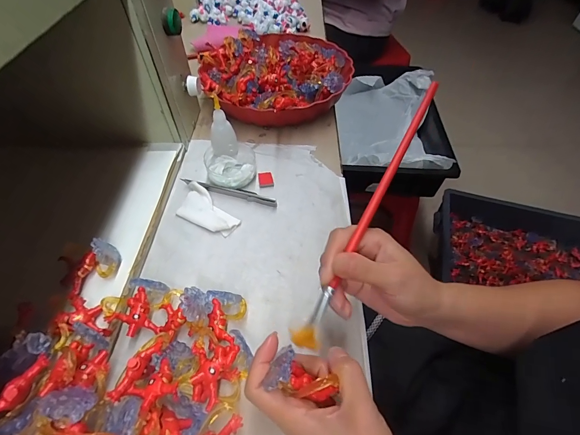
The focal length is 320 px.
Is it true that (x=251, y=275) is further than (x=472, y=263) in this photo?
No

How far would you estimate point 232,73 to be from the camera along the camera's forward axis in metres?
0.47

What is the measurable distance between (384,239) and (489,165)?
1.70 m

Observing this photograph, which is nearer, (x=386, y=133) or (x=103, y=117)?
(x=103, y=117)

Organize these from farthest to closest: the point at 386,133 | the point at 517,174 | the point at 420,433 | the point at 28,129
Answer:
1. the point at 517,174
2. the point at 386,133
3. the point at 28,129
4. the point at 420,433

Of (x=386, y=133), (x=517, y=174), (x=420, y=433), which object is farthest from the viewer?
(x=517, y=174)

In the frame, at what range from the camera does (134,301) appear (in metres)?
0.29

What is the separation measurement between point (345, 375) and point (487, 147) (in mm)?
1716

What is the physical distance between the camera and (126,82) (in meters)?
0.37

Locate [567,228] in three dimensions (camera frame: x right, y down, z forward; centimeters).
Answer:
(88.1, 3.6, 100.2)

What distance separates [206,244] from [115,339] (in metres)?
0.12

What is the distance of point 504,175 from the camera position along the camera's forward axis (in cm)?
168.3

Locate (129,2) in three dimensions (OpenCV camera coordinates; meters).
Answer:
(-0.155, -0.207, 0.304)

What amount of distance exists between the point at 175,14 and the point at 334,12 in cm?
78.4

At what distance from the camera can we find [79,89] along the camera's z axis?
37.5 centimetres

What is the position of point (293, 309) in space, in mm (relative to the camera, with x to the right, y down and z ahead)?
(3, 90, 308)

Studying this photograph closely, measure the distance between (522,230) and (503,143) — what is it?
0.74 metres

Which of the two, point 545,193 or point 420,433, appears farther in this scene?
point 545,193

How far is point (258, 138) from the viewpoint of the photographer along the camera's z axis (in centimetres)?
47.0

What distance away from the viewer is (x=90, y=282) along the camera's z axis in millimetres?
307

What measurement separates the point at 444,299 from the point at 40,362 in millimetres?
304

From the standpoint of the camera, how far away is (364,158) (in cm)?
65.1

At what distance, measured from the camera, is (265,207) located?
0.39 meters
